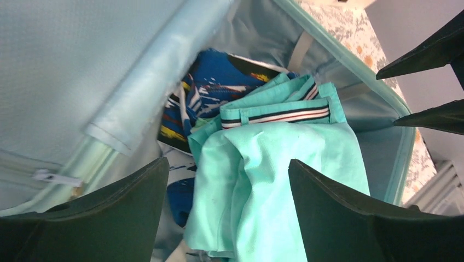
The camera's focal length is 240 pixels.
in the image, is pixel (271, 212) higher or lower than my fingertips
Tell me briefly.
Pixel (271, 212) is lower in the image.

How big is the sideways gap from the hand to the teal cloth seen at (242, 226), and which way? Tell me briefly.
0.5 inches to the right, approximately.

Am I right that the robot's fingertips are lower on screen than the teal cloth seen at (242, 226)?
No.

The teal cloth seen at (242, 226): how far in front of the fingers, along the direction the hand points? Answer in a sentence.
The teal cloth seen at (242, 226) is 0.2 inches ahead.

